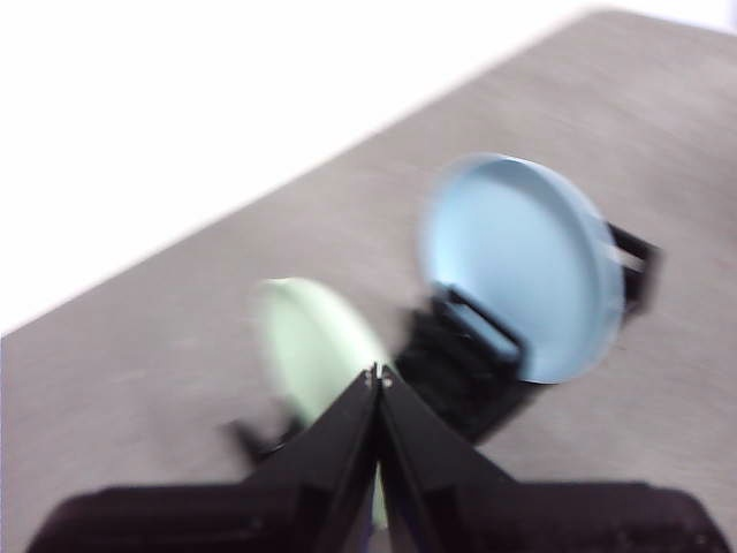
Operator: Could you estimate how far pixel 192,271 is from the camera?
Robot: 70.6 centimeters, roughly.
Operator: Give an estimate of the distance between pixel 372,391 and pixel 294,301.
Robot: They're about 31.0 centimeters apart.
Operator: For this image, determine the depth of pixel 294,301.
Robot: 41.6 centimeters, roughly.
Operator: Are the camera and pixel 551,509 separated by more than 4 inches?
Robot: No.
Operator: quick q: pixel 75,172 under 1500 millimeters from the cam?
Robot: Yes.
